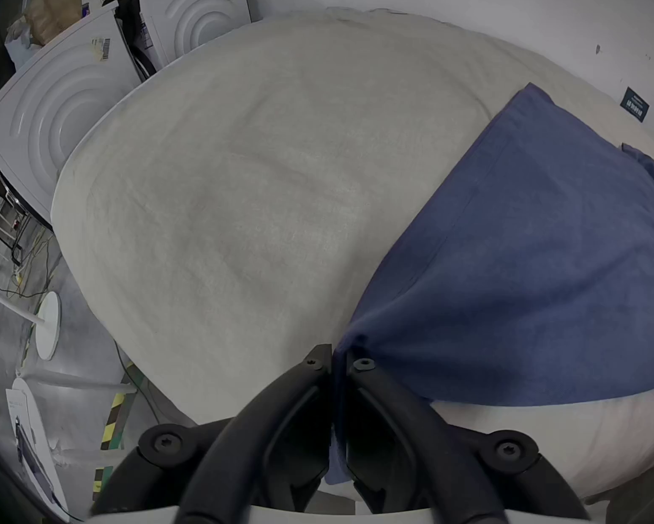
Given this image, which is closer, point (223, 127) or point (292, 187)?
point (292, 187)

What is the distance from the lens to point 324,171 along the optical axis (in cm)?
16.5

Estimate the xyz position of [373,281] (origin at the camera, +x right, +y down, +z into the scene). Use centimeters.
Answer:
(2.5, 1.1, 13.0)

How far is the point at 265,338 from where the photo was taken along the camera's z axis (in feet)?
0.401

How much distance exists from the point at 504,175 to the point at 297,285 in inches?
6.88

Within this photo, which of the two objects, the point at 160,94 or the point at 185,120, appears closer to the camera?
the point at 185,120

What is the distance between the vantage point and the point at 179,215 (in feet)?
0.545

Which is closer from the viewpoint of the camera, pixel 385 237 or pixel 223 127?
pixel 385 237

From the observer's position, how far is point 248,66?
291mm

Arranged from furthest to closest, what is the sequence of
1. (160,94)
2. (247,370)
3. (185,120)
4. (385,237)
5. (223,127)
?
(160,94), (185,120), (223,127), (385,237), (247,370)

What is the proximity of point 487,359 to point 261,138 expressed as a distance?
0.236 metres

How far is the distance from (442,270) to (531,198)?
10.4 cm

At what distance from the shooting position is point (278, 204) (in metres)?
0.157

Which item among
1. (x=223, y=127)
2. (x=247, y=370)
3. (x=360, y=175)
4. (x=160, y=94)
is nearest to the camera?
(x=247, y=370)

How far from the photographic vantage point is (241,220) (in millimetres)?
155

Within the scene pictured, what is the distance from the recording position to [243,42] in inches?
15.15

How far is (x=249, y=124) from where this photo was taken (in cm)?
20.6

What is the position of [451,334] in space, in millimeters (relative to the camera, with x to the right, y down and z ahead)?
(67, 41, 116)

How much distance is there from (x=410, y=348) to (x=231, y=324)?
0.321 ft

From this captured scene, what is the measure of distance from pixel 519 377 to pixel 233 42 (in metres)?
0.775

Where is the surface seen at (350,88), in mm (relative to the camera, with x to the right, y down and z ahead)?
(23, -190, 218)

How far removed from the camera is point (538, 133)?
16.0cm

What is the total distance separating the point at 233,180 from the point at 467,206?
174 millimetres
